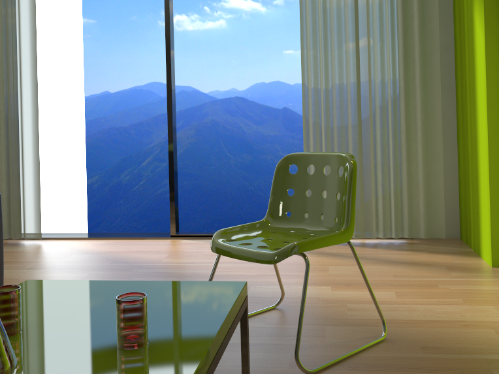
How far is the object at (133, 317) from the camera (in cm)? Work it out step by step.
Endpoints: (131, 292), (132, 349)
Real size ~ 14.3 cm
Size in the image = sqrt((132 - 131)**2 + (349 - 292)**2) = 57 px
Focal length ~ 580 px
Distance from the camera = focal length * real size / size in the image = 580 * 14.3 / 57 = 145.5 cm
